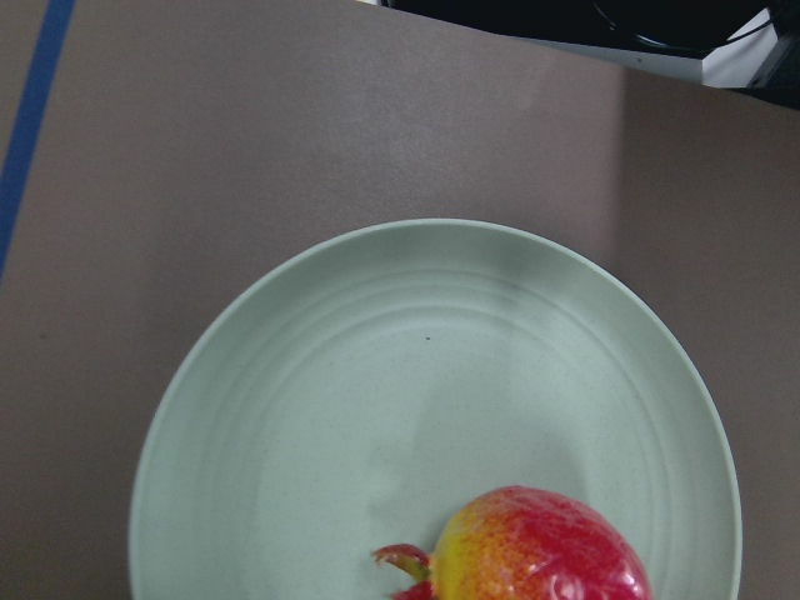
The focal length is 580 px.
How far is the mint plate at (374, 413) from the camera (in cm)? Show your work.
Actual span ≈ 21.6 cm
Edges: (158, 410), (716, 410)
Span in the image = 716 − 158 = 558 px
Distance from the camera = focal length × actual span ÷ span in the image = 580 × 21.6 ÷ 558 = 22.5 cm
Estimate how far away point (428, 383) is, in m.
0.244
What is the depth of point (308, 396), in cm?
23.4
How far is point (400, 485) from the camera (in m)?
0.237
